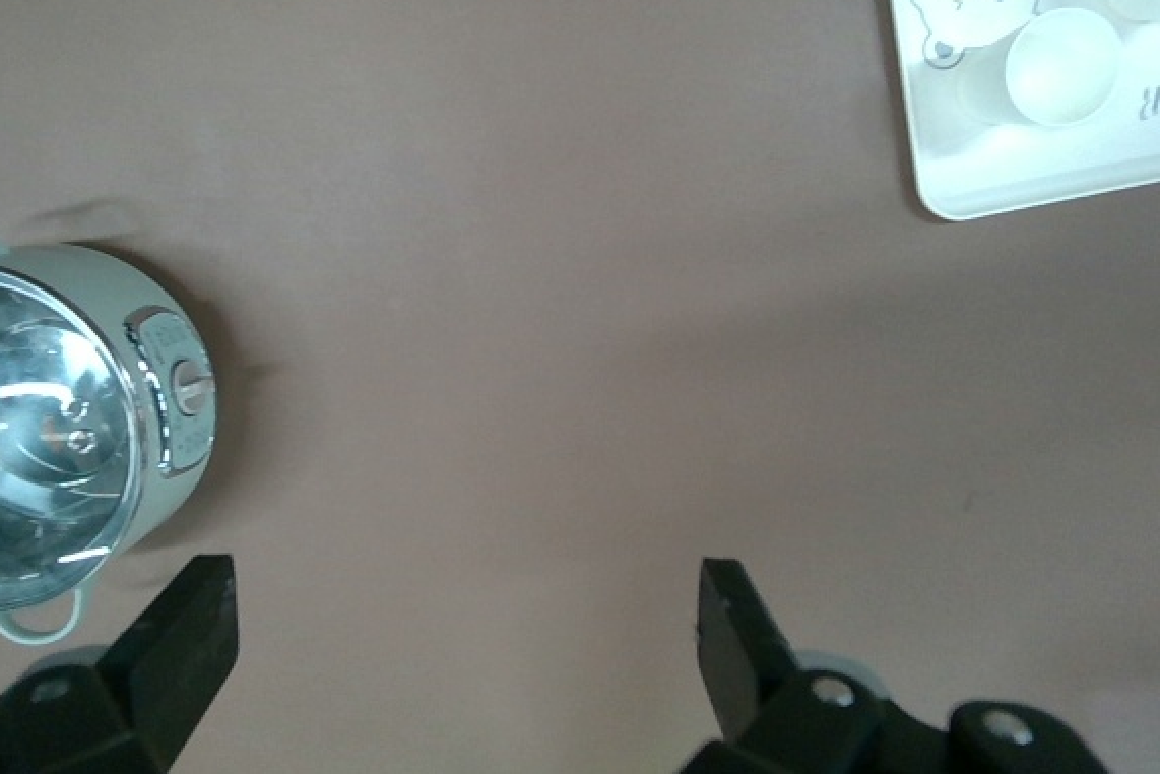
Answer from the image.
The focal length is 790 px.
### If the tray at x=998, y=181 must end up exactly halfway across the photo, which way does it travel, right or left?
Left

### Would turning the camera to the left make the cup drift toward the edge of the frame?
Yes

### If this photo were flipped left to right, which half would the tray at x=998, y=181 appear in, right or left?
Left

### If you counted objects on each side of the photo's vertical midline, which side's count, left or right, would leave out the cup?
Left

